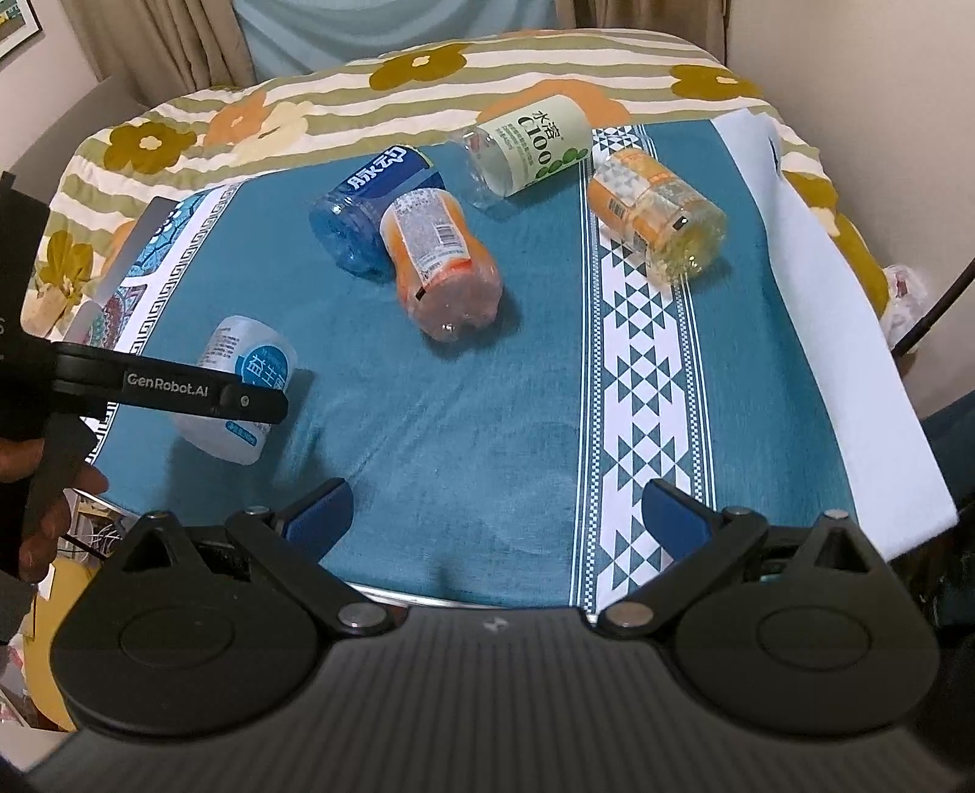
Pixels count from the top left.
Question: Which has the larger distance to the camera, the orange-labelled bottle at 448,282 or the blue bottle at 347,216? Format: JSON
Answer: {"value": "blue bottle"}

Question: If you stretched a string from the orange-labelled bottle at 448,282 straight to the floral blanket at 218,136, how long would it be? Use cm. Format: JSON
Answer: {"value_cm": 126.5}

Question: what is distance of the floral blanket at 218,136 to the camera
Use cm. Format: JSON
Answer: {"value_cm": 100.3}

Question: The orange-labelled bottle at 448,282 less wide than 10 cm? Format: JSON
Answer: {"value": true}

